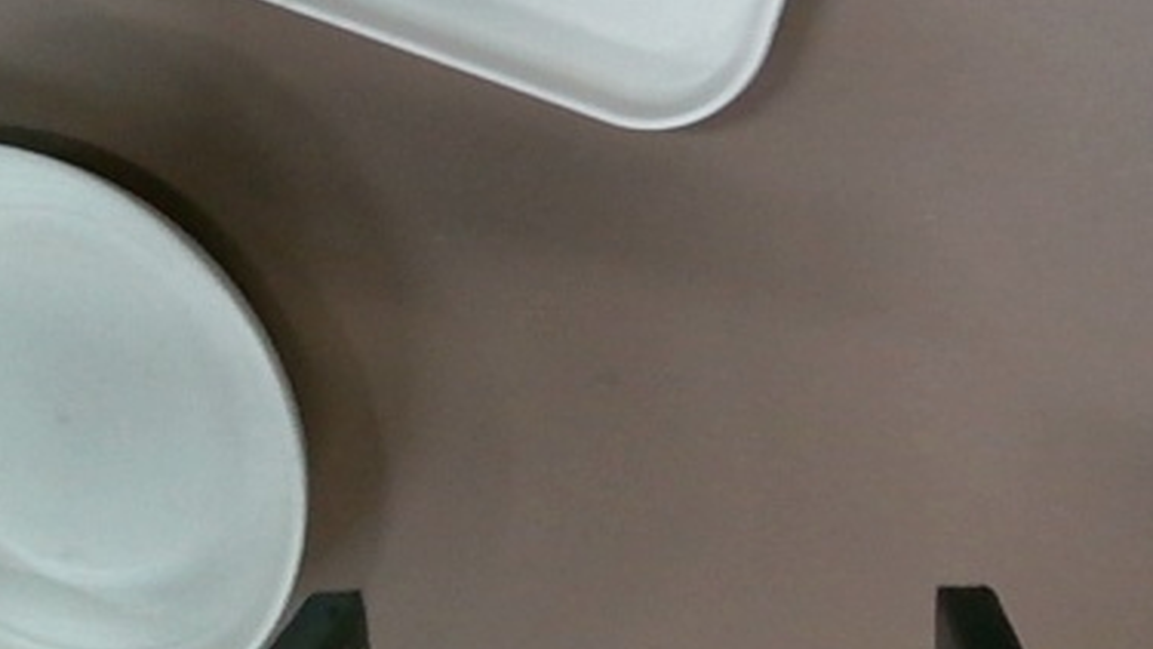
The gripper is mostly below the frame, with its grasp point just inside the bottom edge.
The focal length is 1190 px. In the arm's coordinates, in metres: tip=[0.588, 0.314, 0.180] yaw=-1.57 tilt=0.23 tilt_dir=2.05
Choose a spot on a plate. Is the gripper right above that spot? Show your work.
Plate: at (19, 422)
Going straight down, the gripper lands at: (813, 266)
Error right in the image: about -0.265 m
Error up in the image: about -0.063 m
Image right, in the arm's axes = (cos(yaw), sin(yaw)) = (cos(-1.57), sin(-1.57)) = (0.001, -1.000)
Image up, in the arm's axes = (-sin(yaw), cos(yaw)) = (1.000, 0.001)
Move = error right * image right + error up * image up = -0.265 * (0.001, -1.000) + (-0.063) * (1.000, 0.001) = (-0.063, 0.265) m
New position = tip + move = (0.588, 0.314) + (-0.063, 0.265) = (0.525, 0.579) m
Length of the move = sqrt((-0.063)^2 + 0.265^2) = 0.272 m
Lined up (within 0.02 m)? 0.272 >= 0.02, so no
